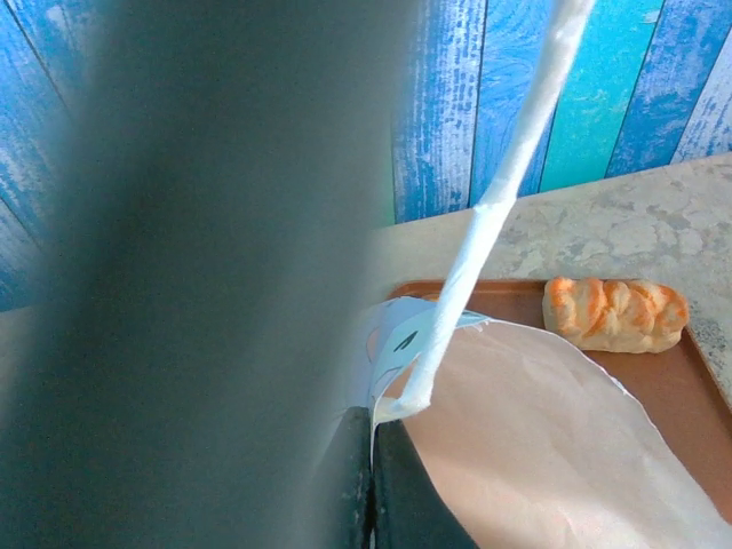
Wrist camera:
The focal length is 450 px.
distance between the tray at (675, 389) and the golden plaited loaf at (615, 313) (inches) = 3.0
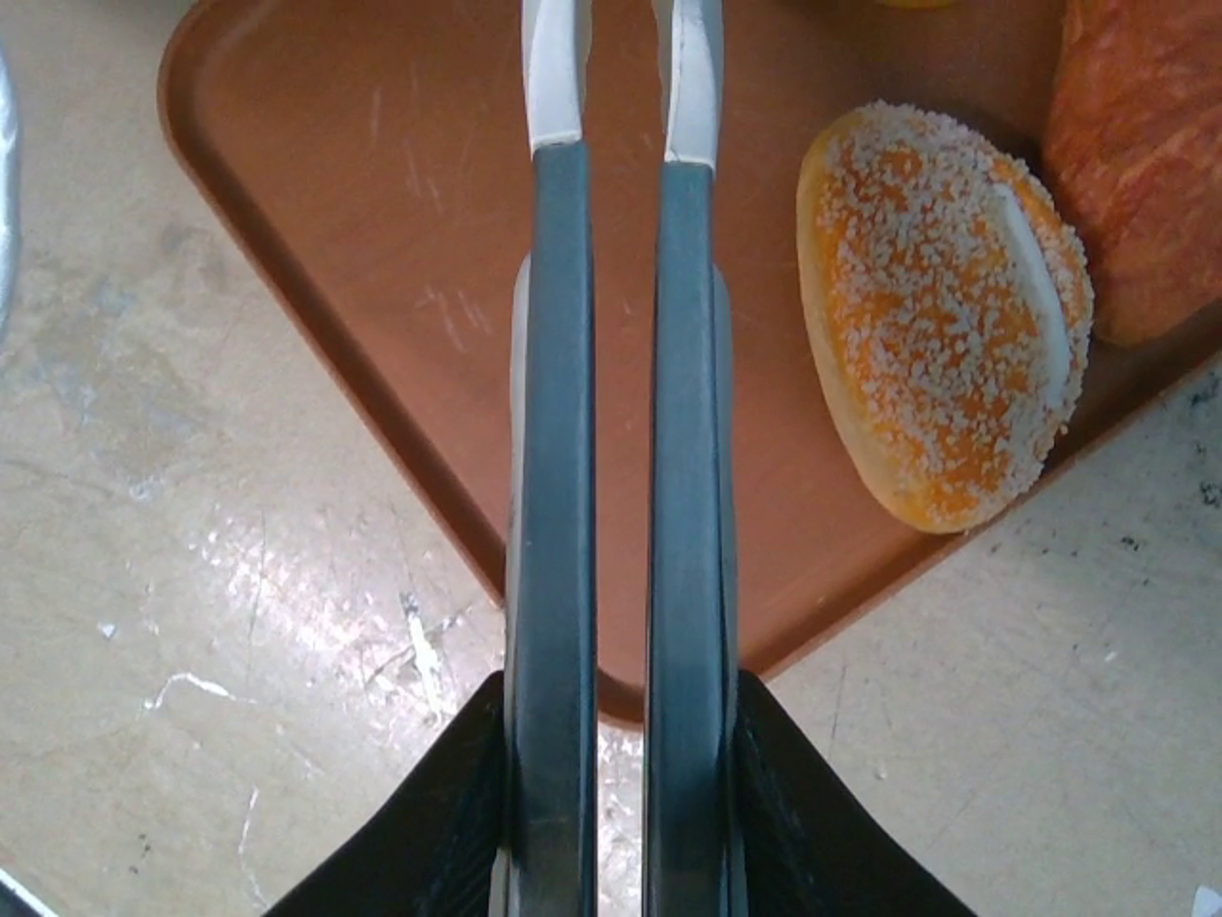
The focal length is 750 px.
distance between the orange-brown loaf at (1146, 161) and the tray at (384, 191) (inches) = 8.2
